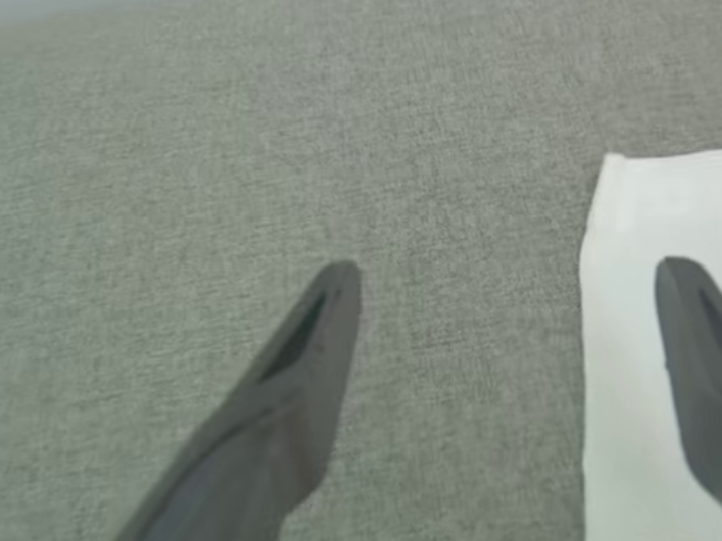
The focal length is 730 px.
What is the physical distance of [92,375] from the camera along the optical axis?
0.180m

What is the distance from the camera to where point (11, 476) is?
17.2 centimetres

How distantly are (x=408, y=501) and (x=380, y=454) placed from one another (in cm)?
1.2

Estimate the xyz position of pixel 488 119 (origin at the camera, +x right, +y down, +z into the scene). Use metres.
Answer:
(0.034, -0.041, 0.191)

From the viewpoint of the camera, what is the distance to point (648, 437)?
139mm

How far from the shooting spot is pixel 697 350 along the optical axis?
7.9 centimetres

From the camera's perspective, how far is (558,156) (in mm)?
179

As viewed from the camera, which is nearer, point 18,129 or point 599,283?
point 599,283

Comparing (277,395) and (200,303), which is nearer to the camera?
(277,395)

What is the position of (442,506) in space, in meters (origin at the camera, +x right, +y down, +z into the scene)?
(0.016, 0.047, 0.143)

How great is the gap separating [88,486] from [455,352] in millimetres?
84

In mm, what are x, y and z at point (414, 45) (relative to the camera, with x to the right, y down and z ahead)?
(16, -67, 214)

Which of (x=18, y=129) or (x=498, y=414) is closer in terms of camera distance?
(x=498, y=414)

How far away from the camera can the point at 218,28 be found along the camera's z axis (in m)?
0.240

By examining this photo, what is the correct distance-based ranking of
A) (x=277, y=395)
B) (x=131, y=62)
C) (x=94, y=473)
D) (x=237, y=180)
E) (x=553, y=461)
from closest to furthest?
(x=277, y=395) → (x=553, y=461) → (x=94, y=473) → (x=237, y=180) → (x=131, y=62)

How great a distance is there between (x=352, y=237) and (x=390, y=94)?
0.162ft

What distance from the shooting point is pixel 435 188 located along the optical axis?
0.597 feet

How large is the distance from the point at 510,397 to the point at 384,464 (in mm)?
30

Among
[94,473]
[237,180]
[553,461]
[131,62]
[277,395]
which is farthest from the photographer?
[131,62]

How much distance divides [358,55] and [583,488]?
0.463 ft

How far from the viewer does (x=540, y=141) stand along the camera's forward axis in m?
0.183

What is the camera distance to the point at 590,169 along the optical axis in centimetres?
17.4

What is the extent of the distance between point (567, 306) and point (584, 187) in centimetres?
3.4
